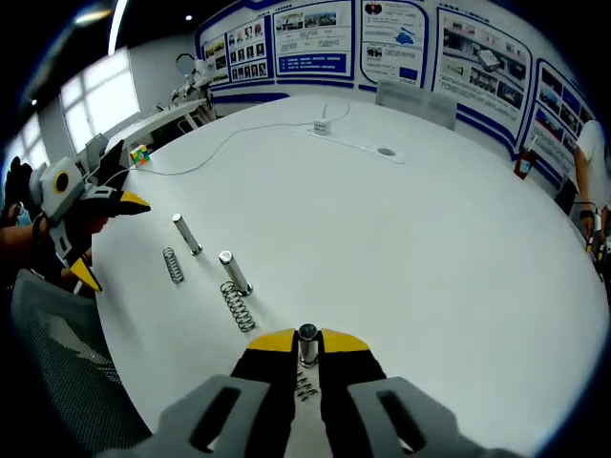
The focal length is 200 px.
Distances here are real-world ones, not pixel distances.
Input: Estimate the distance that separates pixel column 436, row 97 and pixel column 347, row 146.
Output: 775 mm.
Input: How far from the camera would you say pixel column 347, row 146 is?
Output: 414 mm.
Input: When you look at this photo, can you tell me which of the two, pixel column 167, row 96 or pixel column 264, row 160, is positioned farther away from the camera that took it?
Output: Pixel column 167, row 96.
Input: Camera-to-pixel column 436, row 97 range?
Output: 670 mm.
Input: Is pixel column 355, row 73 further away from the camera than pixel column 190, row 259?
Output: Yes.
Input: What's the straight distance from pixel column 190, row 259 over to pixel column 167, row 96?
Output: 4593 mm.
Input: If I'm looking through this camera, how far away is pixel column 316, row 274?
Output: 203 mm.
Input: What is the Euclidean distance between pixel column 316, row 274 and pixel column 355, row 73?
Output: 2319 mm.
